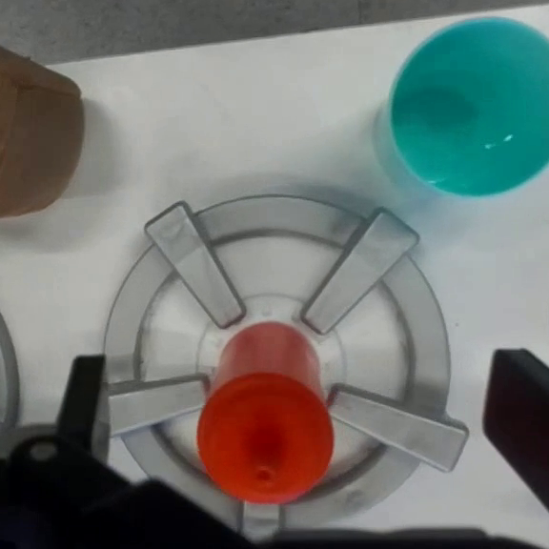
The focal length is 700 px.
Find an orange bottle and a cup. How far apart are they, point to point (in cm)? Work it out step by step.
Orange bottle: pixel (266, 421), depth ≈ 17.7 cm
Cup: pixel (474, 123), depth ≈ 23.1 cm
Difference across the image ≈ 11.8 cm
Depth difference = 23.1 − 17.7 = 5.4 cm
Straight-line distance = √(difference across the image² + depth difference²) = √(11.8² + 5.4²) = 13.0 cm
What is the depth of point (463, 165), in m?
0.227
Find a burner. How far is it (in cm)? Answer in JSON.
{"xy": [236, 261], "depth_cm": 27.1}
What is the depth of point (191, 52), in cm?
26.9
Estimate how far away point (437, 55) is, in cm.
21.7
